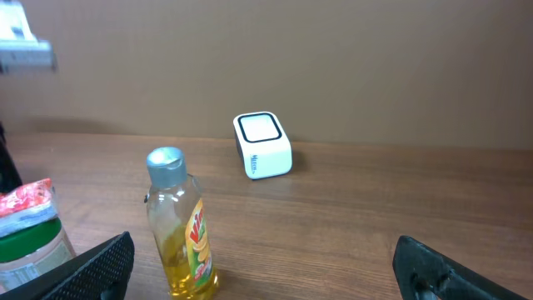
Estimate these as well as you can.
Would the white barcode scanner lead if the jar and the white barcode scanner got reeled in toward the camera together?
No
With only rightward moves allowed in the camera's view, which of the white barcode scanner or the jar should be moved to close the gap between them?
The jar
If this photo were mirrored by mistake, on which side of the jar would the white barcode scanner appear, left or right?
Left
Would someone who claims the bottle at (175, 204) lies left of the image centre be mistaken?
No
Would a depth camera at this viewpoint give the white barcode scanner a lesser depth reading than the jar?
No
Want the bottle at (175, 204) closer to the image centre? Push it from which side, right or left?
Left
